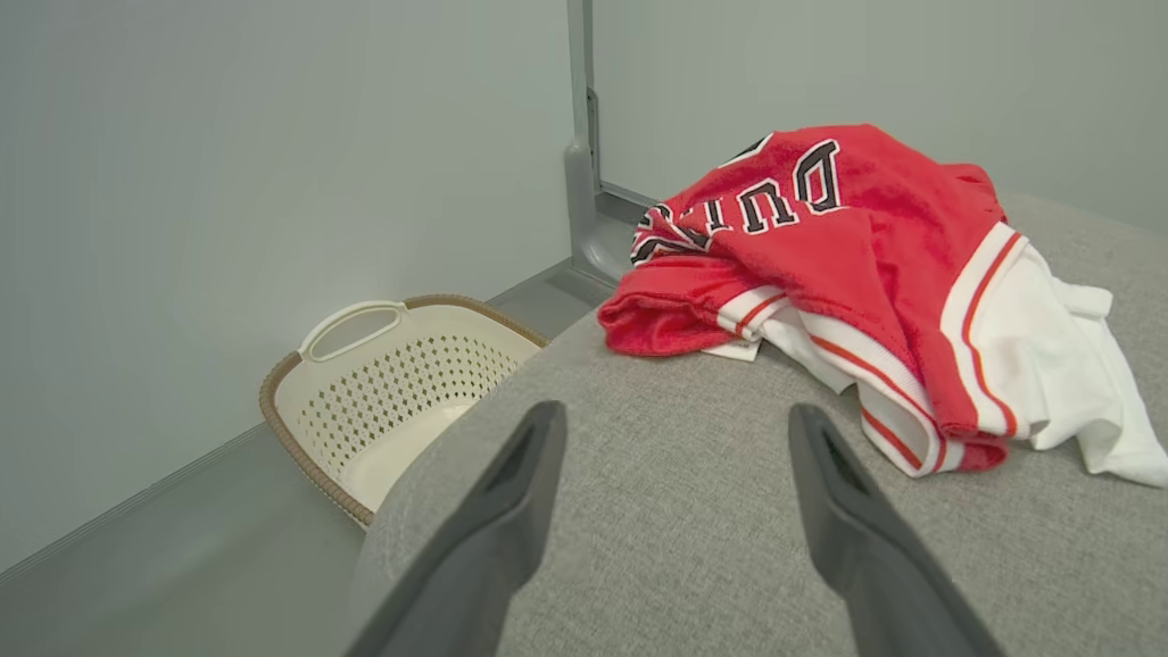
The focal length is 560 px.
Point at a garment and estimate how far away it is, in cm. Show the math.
Pixel: (839, 251)
Opposite edges: (661, 202), (1144, 405)
Span in pixels = √((1144 - 661)² + (405 - 202)²) = 524 px
Physical span ≈ 24.9 cm
Distance = focal length · physical span / span in pixels = 560 · 24.9 / 524 = 26.6 cm
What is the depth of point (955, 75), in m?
0.652
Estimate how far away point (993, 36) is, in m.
0.612
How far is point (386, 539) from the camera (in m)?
0.212
